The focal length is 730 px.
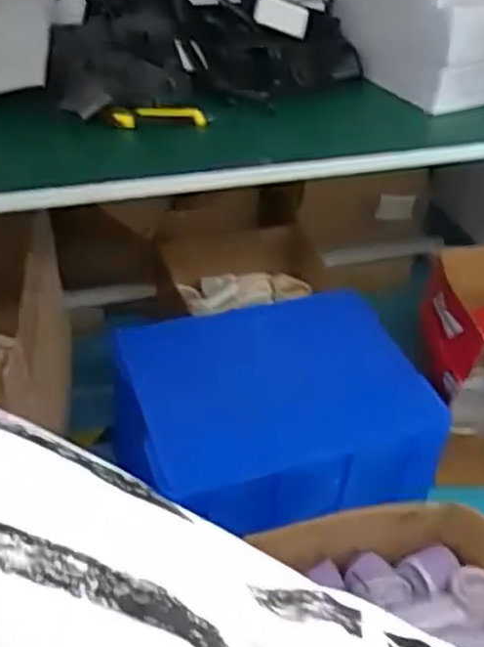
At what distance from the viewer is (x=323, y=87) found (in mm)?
1163

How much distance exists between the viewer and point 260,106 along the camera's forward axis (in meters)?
1.09

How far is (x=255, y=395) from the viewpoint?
1.28 meters

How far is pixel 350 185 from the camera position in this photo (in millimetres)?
1769

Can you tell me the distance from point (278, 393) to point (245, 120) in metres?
0.48

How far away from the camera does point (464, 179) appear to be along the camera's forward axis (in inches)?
66.01

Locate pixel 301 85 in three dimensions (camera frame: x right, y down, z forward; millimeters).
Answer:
(95, -382, 1160)

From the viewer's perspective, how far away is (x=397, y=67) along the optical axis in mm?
1167

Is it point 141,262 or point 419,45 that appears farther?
point 141,262

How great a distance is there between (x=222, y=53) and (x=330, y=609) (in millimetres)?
1020

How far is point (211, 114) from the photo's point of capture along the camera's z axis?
1.06 meters

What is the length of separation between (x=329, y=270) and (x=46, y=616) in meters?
1.67

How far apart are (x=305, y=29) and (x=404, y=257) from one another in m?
0.81

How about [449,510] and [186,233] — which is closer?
[449,510]

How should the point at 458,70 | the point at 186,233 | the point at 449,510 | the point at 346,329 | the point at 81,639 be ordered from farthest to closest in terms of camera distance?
the point at 186,233 → the point at 346,329 → the point at 458,70 → the point at 449,510 → the point at 81,639

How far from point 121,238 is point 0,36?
0.52m

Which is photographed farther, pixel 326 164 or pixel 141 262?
pixel 141 262

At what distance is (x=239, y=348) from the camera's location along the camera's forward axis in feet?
4.35

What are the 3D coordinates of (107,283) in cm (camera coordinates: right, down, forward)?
(-30.9, -9.2, 170.0)

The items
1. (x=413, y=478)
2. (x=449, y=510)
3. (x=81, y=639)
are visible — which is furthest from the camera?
(x=413, y=478)

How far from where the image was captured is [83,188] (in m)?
0.86

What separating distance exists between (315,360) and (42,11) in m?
0.75

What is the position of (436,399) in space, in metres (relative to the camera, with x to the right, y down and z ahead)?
(0.328, 0.127, 1.225)
